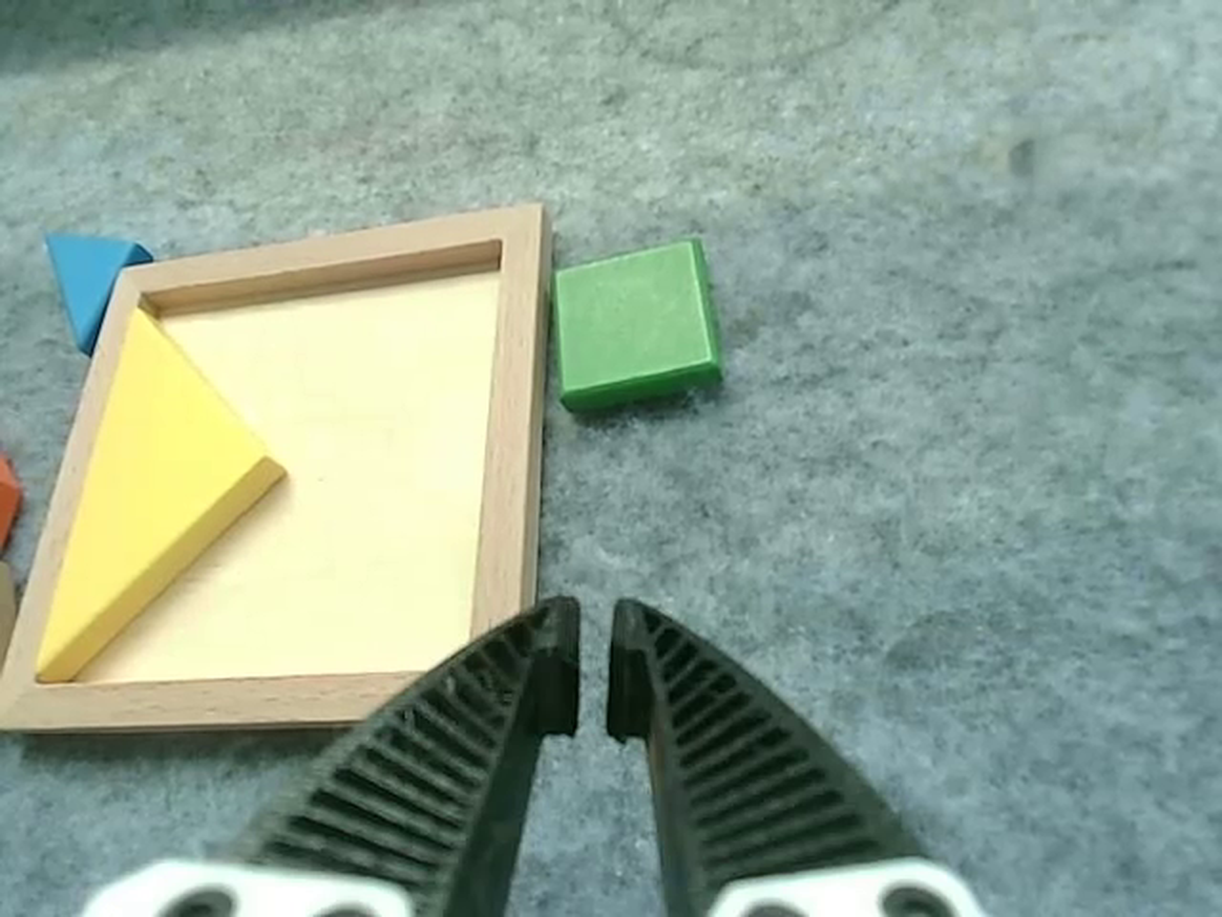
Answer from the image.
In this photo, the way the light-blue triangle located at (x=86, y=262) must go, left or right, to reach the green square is right.
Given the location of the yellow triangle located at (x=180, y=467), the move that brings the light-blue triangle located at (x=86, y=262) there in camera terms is 4.6 cm to the right, 5.6 cm down and 3.9 cm back.
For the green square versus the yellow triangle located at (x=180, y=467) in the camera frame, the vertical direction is up.
